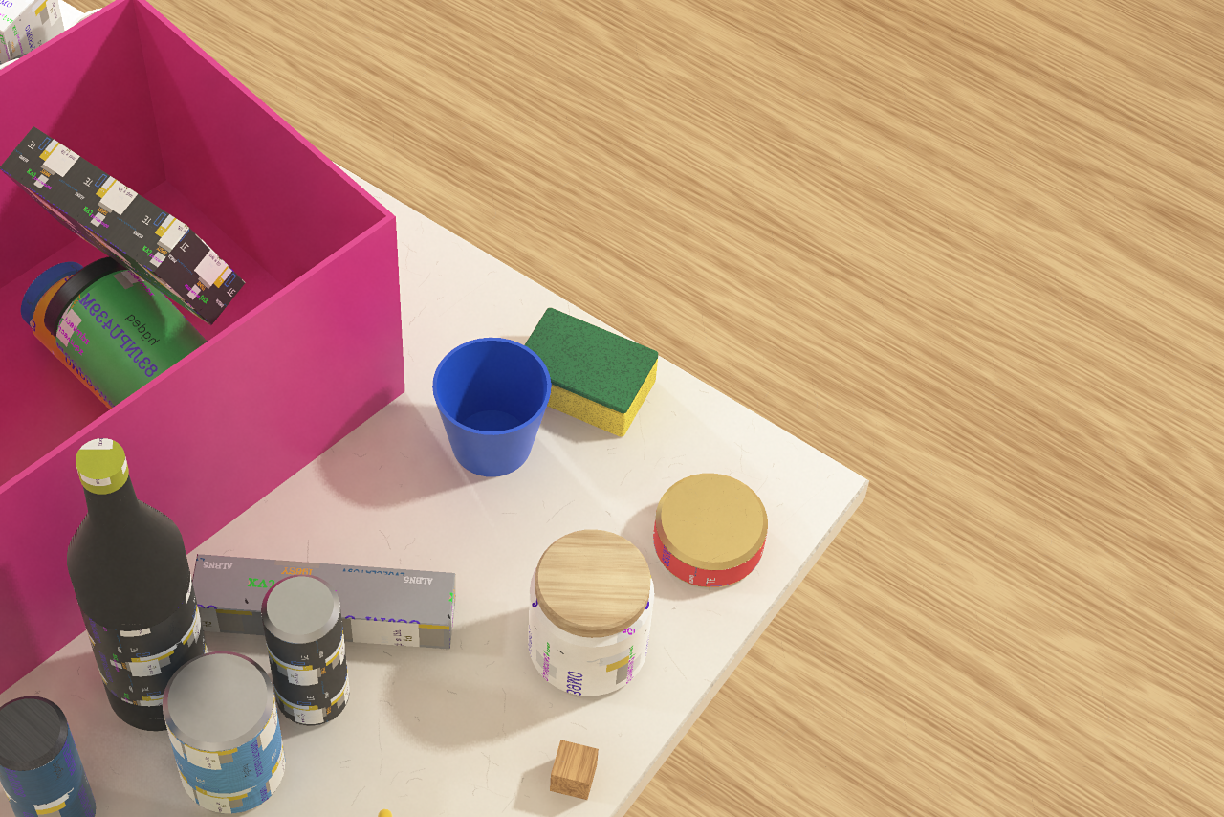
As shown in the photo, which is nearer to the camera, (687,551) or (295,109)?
(687,551)

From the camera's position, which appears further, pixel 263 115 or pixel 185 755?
pixel 263 115

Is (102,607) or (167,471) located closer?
(102,607)

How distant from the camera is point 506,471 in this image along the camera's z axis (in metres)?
1.714

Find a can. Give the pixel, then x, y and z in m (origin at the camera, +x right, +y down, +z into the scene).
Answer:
[710,530], at (0.073, 0.091, 1.660)

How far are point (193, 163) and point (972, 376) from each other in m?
1.146

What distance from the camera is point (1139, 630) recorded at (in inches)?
96.41

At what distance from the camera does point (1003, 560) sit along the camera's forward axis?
249.1cm

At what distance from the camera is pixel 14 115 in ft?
5.490

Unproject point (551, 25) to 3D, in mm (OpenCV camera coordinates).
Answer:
(-80, -504, 2917)

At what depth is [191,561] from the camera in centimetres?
166.5

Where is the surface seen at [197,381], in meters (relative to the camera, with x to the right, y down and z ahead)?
(-0.285, -0.019, 1.523)

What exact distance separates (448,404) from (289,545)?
16.2cm

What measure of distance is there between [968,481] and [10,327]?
119.0 cm

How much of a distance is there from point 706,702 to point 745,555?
0.369ft

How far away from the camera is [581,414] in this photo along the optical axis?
174.3 cm

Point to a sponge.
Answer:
(593, 370)

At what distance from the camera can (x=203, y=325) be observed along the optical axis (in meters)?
1.782

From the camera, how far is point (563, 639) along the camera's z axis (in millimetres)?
1550
